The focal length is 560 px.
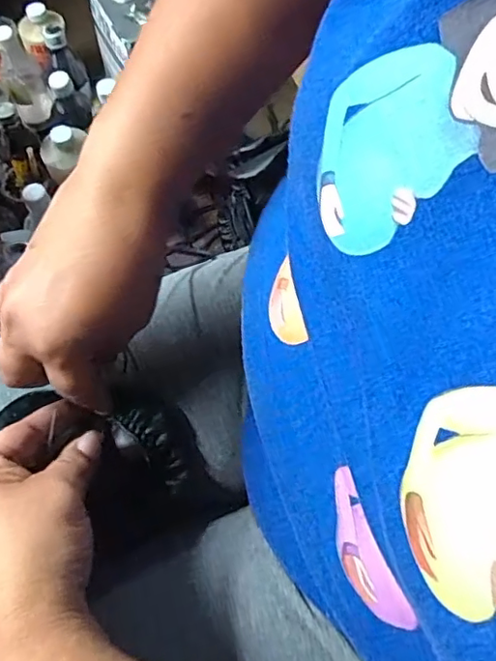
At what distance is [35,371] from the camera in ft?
0.94

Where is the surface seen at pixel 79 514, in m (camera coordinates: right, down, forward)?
(-0.078, 0.085, 0.259)

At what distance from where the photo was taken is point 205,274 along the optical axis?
1.245 feet

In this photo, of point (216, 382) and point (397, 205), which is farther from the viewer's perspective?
point (216, 382)

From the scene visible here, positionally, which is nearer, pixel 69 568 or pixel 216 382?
pixel 69 568

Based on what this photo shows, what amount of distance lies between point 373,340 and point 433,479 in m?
0.04

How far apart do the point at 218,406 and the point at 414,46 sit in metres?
0.24

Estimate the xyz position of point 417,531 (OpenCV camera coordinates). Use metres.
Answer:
(0.043, 0.052, 0.153)

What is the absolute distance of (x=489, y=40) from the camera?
141mm

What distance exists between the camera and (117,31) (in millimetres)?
732

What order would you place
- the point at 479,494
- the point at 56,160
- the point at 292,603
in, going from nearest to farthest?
the point at 479,494 < the point at 292,603 < the point at 56,160

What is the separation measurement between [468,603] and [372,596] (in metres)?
0.07

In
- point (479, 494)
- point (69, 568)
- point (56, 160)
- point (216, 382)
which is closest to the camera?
point (479, 494)

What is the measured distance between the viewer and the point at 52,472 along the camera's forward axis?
0.28m

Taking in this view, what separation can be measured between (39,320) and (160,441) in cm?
10.9

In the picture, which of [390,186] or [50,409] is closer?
[390,186]

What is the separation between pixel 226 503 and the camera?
1.210 feet

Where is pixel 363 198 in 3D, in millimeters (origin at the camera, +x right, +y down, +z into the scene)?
(33, -39, 167)

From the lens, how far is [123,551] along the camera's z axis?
33.5 cm

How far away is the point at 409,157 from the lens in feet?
0.51

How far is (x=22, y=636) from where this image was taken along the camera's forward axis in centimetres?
21.2

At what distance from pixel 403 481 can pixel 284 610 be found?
0.581 feet

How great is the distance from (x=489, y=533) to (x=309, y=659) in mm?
193
